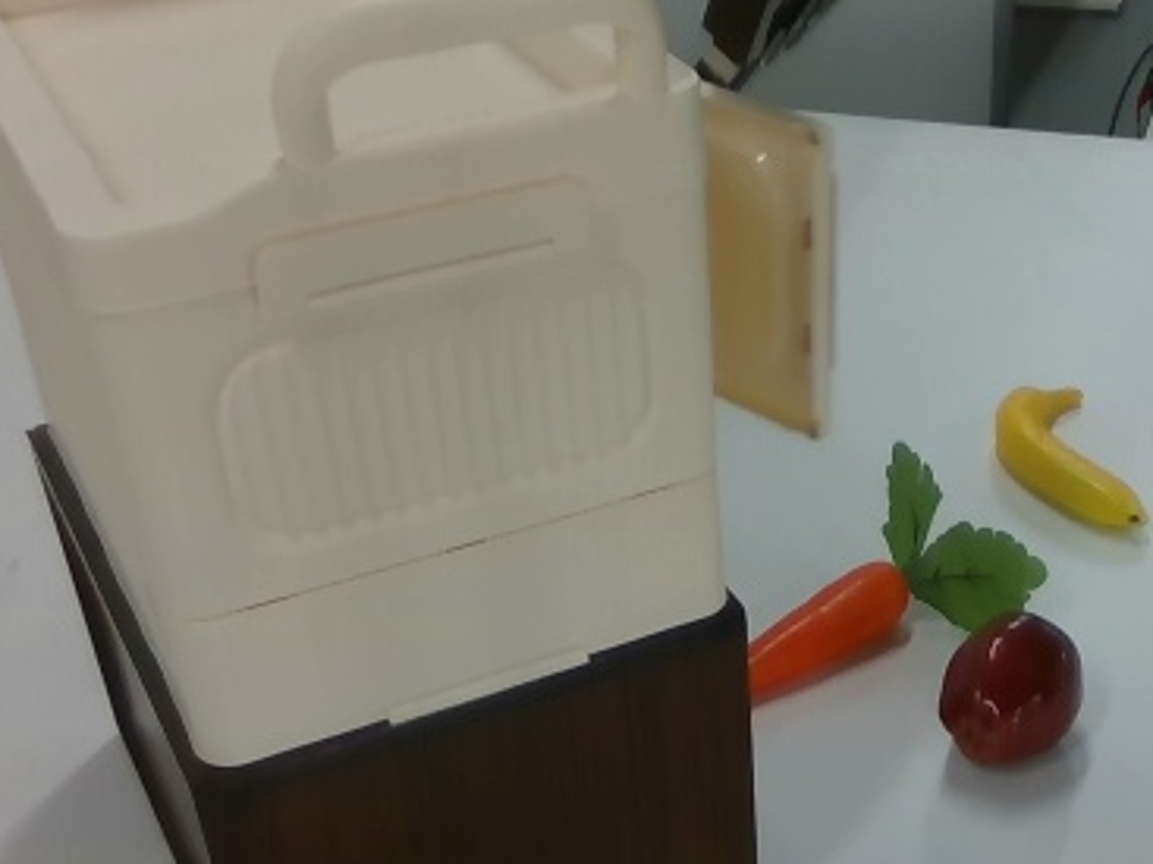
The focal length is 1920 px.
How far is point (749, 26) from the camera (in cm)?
84.1
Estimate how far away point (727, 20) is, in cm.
86.1
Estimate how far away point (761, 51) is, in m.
0.880
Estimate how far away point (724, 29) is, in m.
0.861
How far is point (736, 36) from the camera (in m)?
0.860
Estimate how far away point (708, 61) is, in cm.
88.8
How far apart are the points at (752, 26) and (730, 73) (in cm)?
5.1
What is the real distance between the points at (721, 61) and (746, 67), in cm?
1.2
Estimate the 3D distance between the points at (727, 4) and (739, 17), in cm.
0.8
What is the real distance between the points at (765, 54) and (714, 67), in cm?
2.5
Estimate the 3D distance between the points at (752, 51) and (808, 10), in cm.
3.9
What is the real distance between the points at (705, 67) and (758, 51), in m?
0.028
